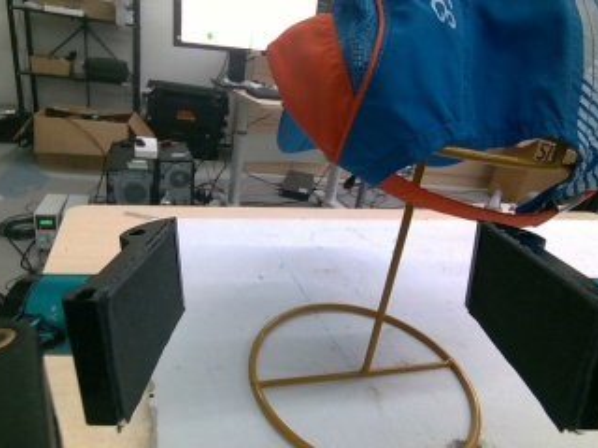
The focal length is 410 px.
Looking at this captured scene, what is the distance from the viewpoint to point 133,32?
2.643 m

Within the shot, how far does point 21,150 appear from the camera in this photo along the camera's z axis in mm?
2567

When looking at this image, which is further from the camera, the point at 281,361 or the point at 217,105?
the point at 217,105

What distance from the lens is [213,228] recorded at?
474 mm

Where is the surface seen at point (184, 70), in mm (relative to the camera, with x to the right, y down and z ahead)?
(-843, -1128, 2936)

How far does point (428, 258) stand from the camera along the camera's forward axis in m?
0.491

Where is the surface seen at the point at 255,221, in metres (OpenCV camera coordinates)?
(-0.056, -0.003, 0.515)

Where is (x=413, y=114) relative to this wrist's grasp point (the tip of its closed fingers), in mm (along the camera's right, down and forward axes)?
(36, -47, 34)

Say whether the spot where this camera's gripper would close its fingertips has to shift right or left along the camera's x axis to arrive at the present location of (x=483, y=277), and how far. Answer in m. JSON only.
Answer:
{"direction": "right", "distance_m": 0.038}

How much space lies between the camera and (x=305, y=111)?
0.168 metres

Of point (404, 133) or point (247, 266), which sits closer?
point (404, 133)

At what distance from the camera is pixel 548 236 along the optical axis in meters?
0.636

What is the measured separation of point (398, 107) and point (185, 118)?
2.839m

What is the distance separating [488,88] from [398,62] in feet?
0.136

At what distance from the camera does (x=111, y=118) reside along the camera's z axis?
2510 millimetres

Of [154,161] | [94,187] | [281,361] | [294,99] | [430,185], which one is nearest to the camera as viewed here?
[294,99]

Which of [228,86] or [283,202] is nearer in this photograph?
[228,86]

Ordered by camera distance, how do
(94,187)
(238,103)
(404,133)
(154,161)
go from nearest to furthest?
(404,133), (154,161), (238,103), (94,187)

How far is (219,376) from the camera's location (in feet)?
0.886

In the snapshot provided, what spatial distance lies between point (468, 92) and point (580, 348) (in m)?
0.116

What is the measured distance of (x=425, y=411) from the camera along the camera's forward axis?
0.270m

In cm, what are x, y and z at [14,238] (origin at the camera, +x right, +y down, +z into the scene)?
(-116.7, 5.8, 161.2)

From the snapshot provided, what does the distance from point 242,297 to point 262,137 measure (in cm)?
240.8

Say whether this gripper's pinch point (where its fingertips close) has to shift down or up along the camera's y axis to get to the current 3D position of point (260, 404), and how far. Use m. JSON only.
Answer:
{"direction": "down", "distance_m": 0.105}

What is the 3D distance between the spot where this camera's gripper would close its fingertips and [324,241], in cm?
37.6

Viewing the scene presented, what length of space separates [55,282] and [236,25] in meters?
1.807
